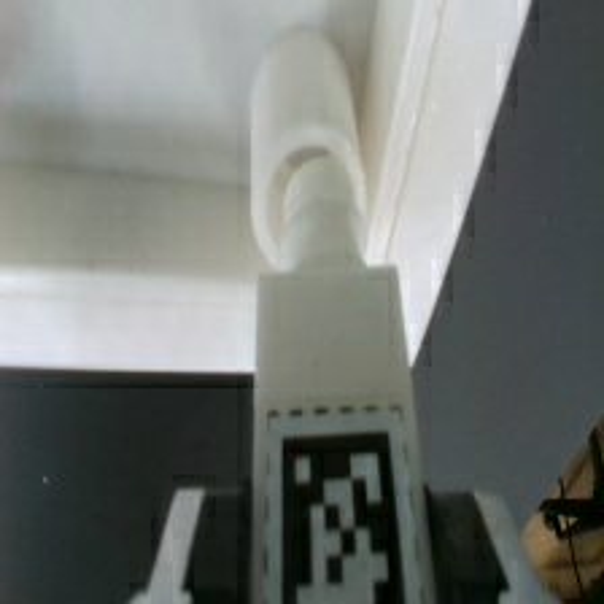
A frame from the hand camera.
Q: Hey, which is nearer the camera, the spot at [173, 179] or the spot at [47, 376]?
A: the spot at [173, 179]
Q: So how far away from us is the spot at [546, 289] in this picture?
A: 19.3 cm
Q: The spot at [28, 173] is how far from the camera?
A: 13.8 cm
Q: How far from the spot at [12, 378] is the spot at [173, 179]?
A: 10.4 cm
Q: Quick one: depth of the spot at [586, 292]?
A: 19.6 cm
Q: From the camera's viewpoint, is the spot at [125, 368] closer in than the spot at [12, 378]?
A: yep
